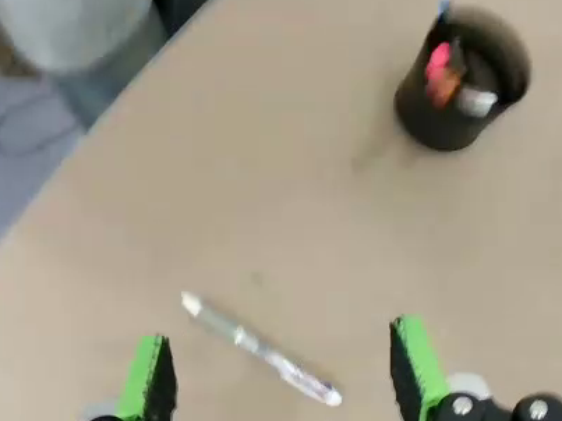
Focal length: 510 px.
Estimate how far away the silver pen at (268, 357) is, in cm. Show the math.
Real size ≈ 14.4 cm
Edges: (181, 299), (339, 404)
Size in the image = √((339 - 181)² + (404 - 299)²) = 190 px
Distance = focal length · real size / size in the image = 510 · 14.4 / 190 = 38.7 cm
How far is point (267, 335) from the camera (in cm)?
37.6
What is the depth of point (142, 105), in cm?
41.9
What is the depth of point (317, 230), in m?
0.393
